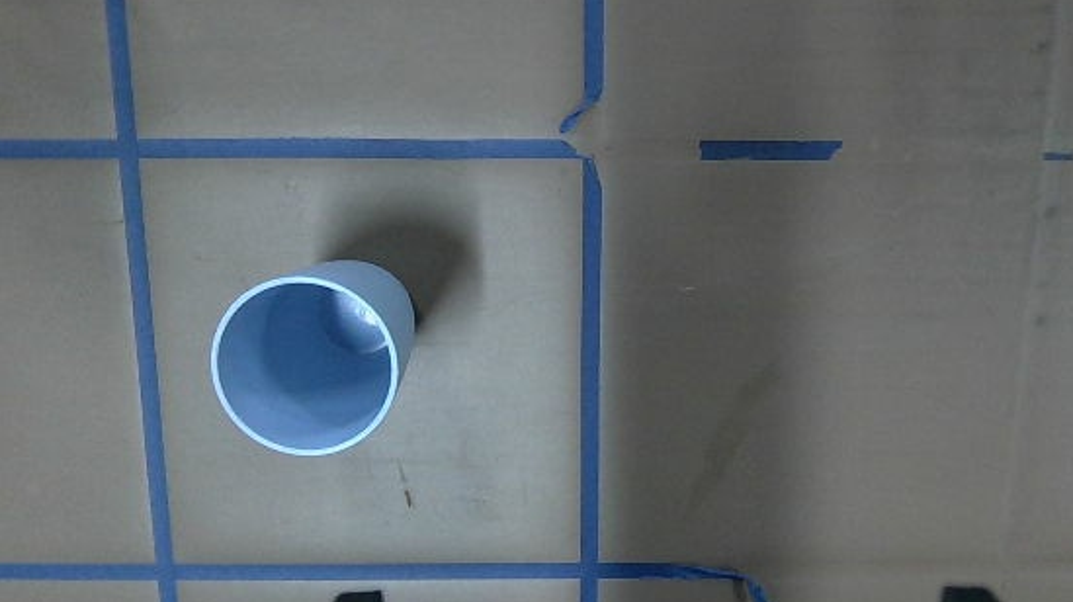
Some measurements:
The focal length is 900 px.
> gripper aperture needed for the cup at <311, 348>? Give it in cm. Answer in a sentence.
The cup at <311, 348> is roughly 8.1 centimeters across.
> What depth would a depth sensor at the camera report for the cup at <311, 348>? Give it in cm. Answer in a sentence.
The camera is separated from the cup at <311, 348> by 46.5 centimeters.
